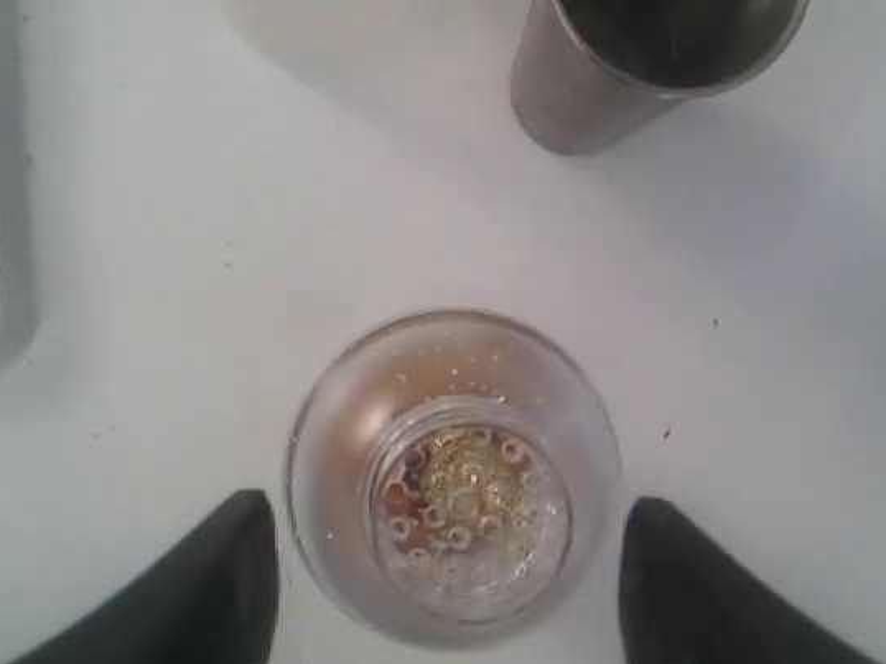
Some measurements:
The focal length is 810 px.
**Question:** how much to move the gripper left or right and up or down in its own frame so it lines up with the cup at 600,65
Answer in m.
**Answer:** Shift 0.048 m right and 0.071 m up.

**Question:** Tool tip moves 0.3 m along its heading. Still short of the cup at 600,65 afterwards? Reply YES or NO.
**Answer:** NO

